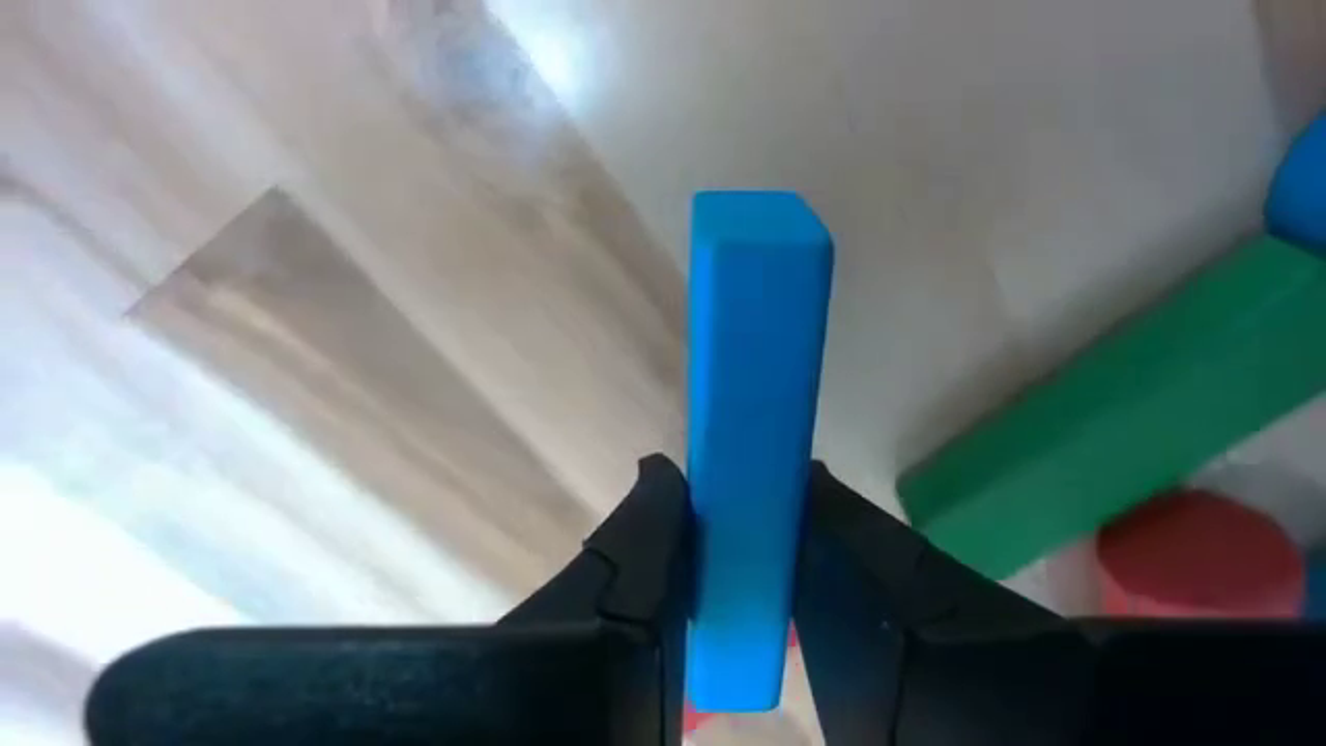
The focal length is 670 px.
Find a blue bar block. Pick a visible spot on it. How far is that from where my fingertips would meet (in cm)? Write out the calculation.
Where the fingertips would meet: pixel (731, 497), depth ≈ 11.0 cm
Blue bar block: pixel (761, 245), depth ≈ 6.8 cm
Ahead = object depth − fingertip depth = 6.8 − 11.0 = -4.2 cm
Right of the fingertips ≈ -0.1 cm
Down from the fingertips ≈ -3.3 cm
Straight-line distance = √(ahead² + right² + down²) = √((-4.2)² + (-0.1)² + (-3.3)²) = 5.3 cm
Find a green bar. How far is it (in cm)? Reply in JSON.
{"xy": [1208, 365], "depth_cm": 10.2}
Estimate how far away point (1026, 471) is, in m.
0.112
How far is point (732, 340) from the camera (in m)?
0.072
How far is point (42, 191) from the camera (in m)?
0.100
